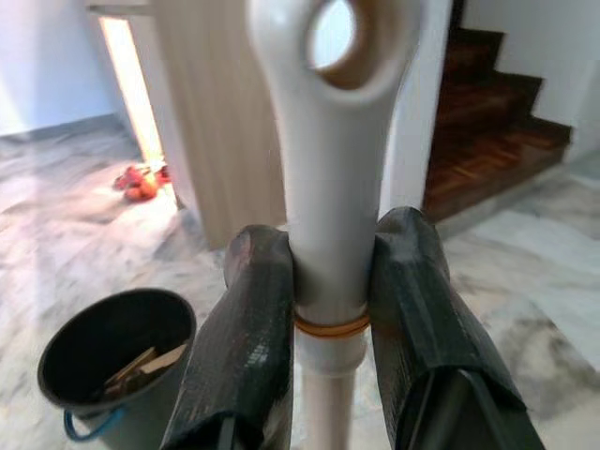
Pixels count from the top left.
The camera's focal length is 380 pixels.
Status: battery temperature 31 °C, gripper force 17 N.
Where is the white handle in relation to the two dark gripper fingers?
Between them
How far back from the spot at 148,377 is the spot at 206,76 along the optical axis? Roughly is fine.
38 centimetres more distance.
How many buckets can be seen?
There is one bucket.
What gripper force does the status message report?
17 N
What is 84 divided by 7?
12
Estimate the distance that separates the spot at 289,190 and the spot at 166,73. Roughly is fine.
The distance is about 111 centimetres.
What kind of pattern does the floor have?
Marble-like veining
